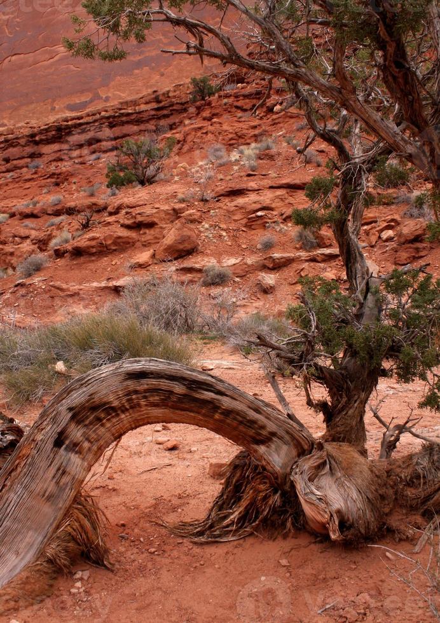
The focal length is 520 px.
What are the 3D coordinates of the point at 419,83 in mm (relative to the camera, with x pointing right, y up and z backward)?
(1165, 1332, -3025)

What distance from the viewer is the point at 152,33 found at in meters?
29.8

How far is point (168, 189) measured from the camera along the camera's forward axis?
53.4ft

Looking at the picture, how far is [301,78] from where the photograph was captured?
3236 mm

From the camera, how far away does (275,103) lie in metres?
20.1

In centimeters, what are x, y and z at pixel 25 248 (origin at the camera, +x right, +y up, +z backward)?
(-641, 207, -1708)

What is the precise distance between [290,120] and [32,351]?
1501 cm

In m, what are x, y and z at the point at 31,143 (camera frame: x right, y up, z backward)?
(-9.74, 8.65, -26.73)

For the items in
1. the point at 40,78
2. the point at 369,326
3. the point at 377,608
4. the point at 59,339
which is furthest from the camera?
the point at 40,78

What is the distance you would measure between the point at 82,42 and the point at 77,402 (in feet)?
9.65

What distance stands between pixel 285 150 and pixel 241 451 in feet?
50.9

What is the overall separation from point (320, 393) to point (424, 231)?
692cm

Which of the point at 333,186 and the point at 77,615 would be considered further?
the point at 333,186

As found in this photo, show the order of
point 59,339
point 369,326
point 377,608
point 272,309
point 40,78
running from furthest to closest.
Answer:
1. point 40,78
2. point 272,309
3. point 59,339
4. point 369,326
5. point 377,608

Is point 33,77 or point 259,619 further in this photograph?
point 33,77

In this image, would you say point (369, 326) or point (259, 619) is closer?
point (259, 619)

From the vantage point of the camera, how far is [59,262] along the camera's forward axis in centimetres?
1505

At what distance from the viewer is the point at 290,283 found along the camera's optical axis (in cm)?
1224

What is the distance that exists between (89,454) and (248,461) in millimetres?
973

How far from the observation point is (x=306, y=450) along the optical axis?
2973 millimetres

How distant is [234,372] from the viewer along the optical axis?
278 inches

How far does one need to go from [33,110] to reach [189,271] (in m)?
23.3

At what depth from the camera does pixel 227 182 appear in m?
16.0
